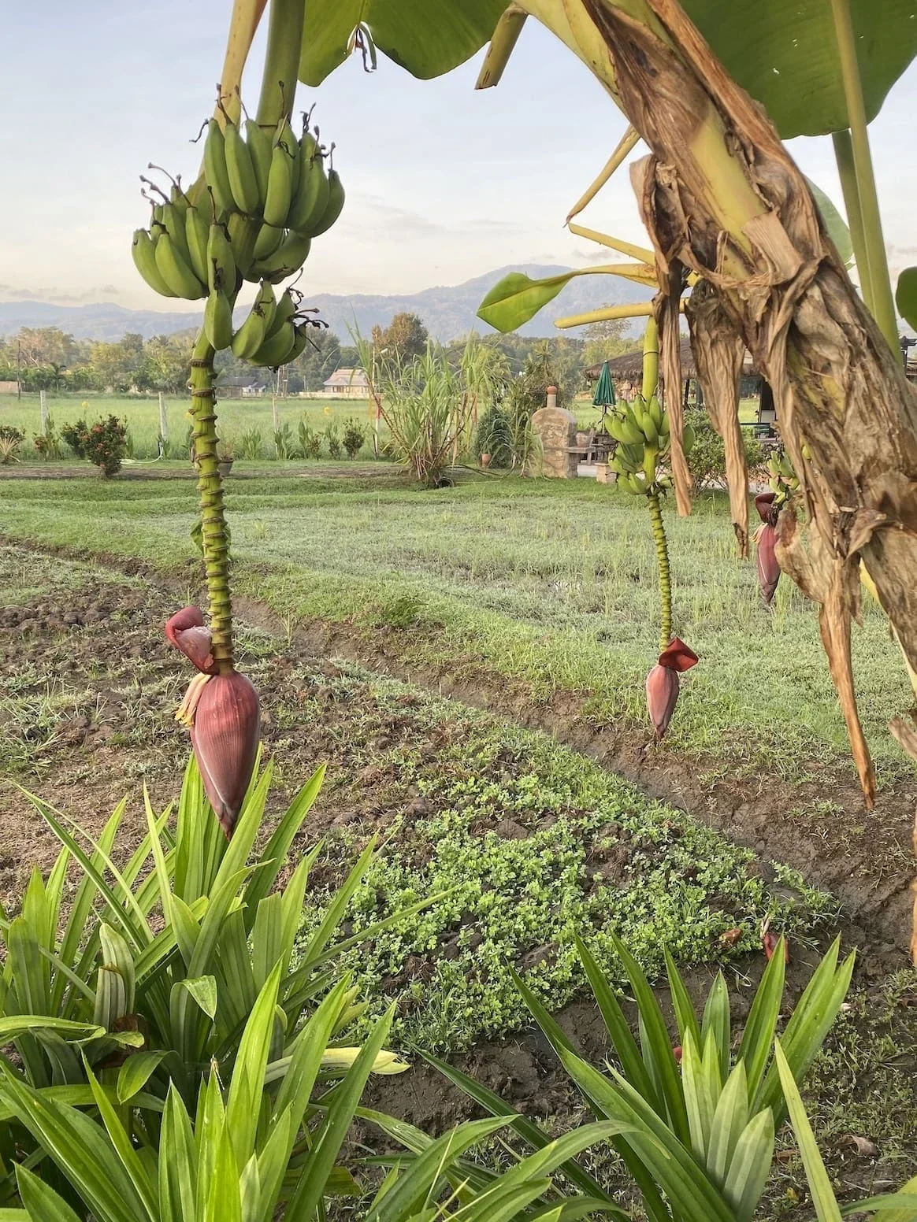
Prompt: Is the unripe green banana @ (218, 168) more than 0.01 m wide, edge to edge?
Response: yes

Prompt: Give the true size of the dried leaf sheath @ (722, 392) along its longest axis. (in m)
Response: About 0.45 m.

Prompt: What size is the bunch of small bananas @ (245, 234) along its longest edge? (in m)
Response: That's around 0.36 m.

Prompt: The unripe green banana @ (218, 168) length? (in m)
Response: Approximately 0.14 m.

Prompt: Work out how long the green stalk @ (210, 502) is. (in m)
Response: It comes to about 0.44 m.

